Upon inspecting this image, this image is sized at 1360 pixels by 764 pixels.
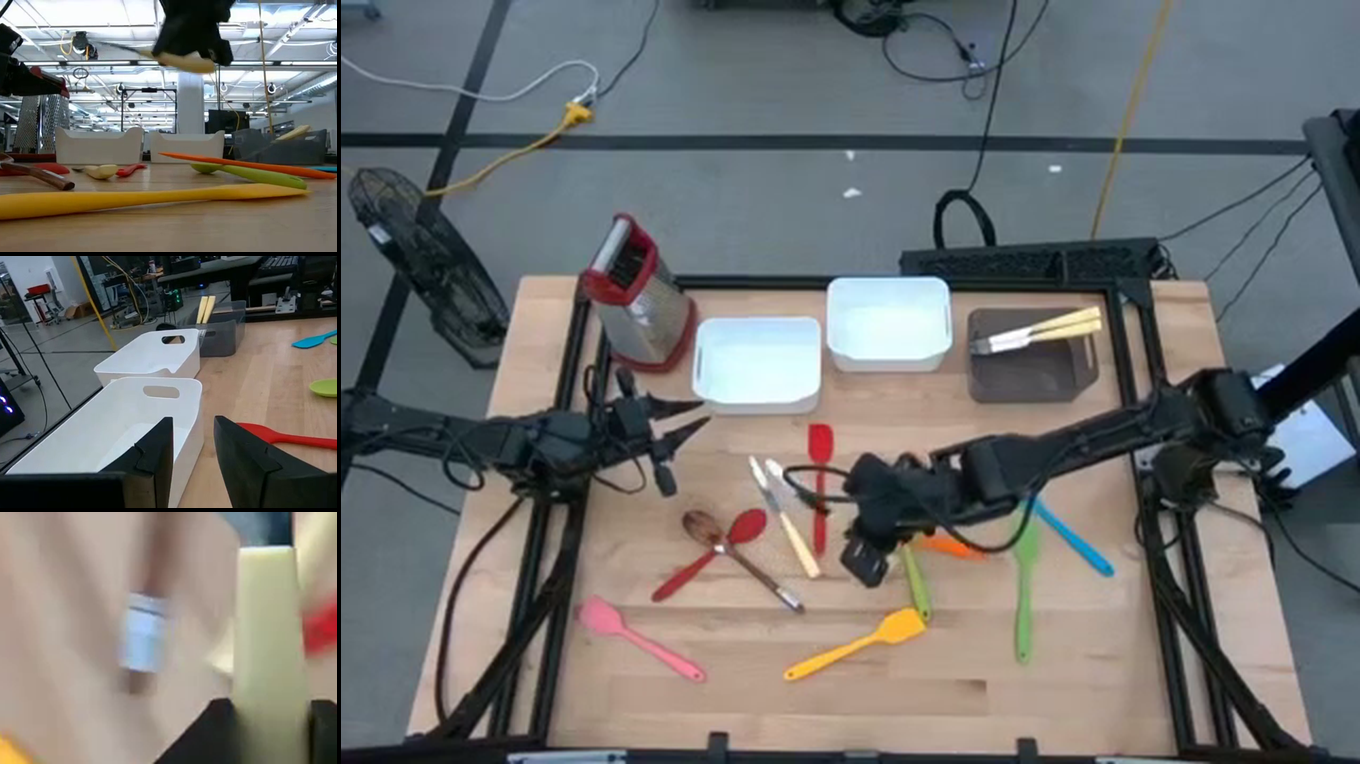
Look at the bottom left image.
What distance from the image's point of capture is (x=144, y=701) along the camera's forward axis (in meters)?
0.274

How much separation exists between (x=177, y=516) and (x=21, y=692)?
12.5 centimetres

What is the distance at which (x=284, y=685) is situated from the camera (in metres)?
0.099

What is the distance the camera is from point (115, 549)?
29.7cm

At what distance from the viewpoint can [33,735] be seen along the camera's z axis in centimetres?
30.0

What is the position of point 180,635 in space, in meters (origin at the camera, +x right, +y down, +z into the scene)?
(0.006, -0.001, 0.271)

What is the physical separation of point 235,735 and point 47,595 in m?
0.236

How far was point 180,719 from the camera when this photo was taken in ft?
0.865

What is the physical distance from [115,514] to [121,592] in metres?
0.044

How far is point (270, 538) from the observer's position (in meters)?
0.101

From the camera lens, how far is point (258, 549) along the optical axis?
3.99 inches

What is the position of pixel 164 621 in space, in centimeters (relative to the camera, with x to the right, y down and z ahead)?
(-0.1, -0.8, 27.6)

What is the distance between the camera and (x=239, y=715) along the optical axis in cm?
10.0

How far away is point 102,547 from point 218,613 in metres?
0.078

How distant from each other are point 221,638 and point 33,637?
110 millimetres

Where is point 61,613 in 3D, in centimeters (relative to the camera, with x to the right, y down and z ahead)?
(-5.6, -1.3, 30.5)

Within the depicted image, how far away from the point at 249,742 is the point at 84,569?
0.220m

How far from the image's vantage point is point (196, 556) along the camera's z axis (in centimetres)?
27.5
